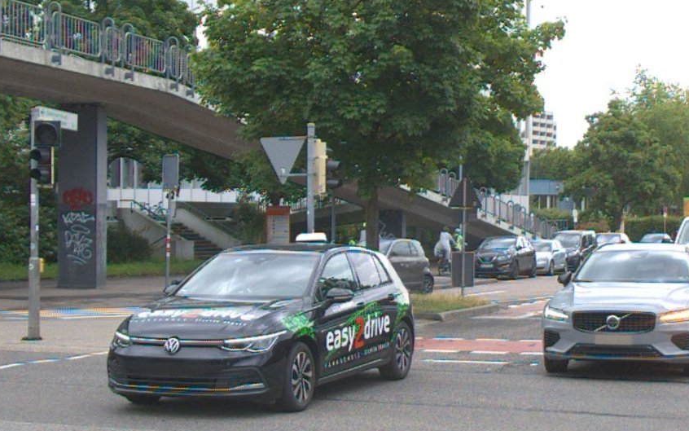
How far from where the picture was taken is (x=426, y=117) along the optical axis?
2451 centimetres

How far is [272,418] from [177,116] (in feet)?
88.3

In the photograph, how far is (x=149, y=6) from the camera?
46890 mm

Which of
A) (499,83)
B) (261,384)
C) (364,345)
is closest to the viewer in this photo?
(261,384)

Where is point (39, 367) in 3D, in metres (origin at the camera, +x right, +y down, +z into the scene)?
(-3.68, 1.75, 16.27)

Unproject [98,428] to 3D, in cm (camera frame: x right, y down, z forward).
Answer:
(-203, 168, 1106)

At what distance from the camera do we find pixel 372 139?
2601cm

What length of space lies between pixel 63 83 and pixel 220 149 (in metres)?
9.26

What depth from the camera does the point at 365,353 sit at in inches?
520

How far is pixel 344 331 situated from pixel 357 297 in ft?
1.11

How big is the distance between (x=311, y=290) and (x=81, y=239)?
23.0 metres

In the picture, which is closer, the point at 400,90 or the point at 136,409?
the point at 136,409

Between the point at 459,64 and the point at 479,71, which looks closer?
the point at 459,64

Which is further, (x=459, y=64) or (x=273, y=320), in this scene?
(x=459, y=64)

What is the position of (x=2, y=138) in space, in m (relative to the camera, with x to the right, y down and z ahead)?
(-10.67, -2.29, 42.23)

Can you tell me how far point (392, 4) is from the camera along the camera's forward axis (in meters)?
23.3

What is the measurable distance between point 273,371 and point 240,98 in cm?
1382

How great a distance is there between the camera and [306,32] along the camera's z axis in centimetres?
2454

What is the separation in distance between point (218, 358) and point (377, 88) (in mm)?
13517

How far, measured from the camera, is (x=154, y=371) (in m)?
11.9

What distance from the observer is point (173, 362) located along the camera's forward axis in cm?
1179

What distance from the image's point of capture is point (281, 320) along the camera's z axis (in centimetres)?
1186

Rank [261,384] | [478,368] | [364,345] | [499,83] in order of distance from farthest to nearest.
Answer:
1. [499,83]
2. [478,368]
3. [364,345]
4. [261,384]
